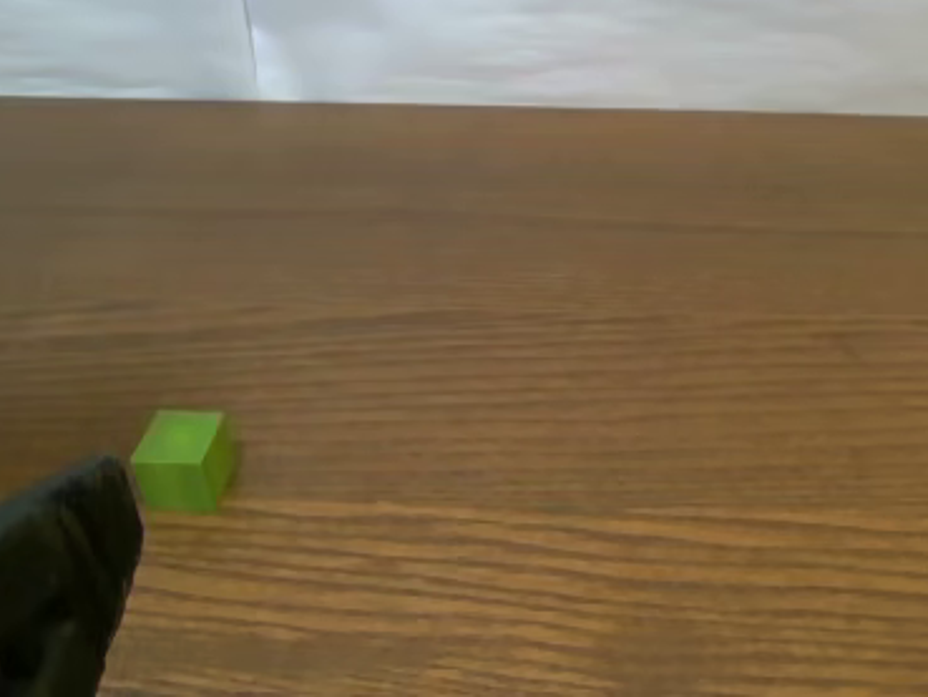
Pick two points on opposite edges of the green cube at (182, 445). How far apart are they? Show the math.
Real size ≈ 3.7 cm
Edge pixels: (182, 411), (182, 509)
Size in the image = 509 − 411 = 98 px
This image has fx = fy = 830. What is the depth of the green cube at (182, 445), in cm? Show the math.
Distance = focal length × real size ÷ size in the image = 830 × 3.7 ÷ 98 = 31.3 cm
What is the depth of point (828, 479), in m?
0.331
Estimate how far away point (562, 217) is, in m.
0.505
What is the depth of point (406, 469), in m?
0.332
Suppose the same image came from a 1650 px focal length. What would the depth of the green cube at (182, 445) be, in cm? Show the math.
Distance = focal length × real size ÷ size in the image = 1650 × 3.7 ÷ 98 = 62.3 cm
